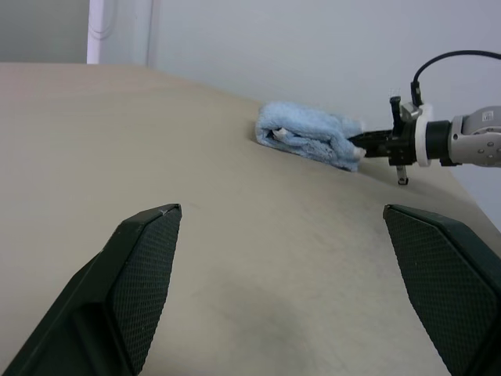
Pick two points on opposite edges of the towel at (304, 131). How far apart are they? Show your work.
Actual span ≈ 14.3 cm
Edge pixels: (258, 117), (359, 148)
Apparent span = √((359 - 258)² + (148 - 117)²) = 106 px
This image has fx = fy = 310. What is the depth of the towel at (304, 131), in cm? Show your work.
Distance from the camera = focal length · actual span / apparent span = 310 · 14.3 / 106 = 41.8 cm
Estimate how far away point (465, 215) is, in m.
0.349
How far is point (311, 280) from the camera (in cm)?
19.5
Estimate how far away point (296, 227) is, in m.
0.248
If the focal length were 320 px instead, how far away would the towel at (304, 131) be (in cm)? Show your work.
Distance from the camera = focal length · actual span / apparent span = 320 · 14.3 / 106 = 43.2 cm
